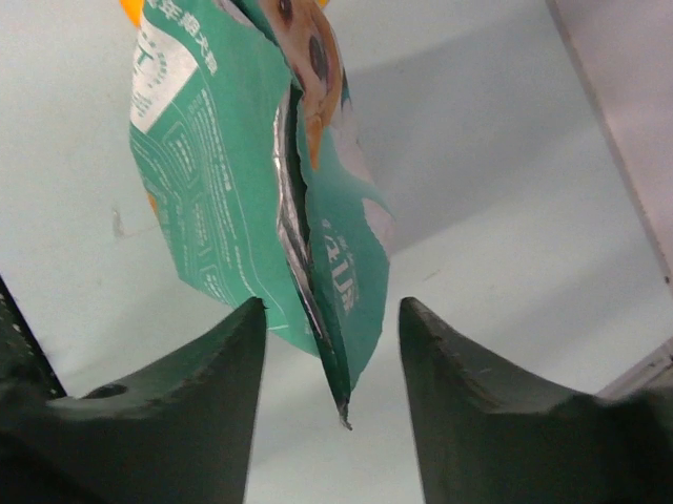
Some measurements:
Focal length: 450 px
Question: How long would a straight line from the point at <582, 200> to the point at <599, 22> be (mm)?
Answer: 222

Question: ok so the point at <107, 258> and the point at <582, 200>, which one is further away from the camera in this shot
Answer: point at <582, 200>

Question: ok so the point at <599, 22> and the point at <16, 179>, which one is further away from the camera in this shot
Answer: point at <599, 22>

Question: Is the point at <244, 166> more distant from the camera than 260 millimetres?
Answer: Nope

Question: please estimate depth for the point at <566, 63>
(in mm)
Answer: 598

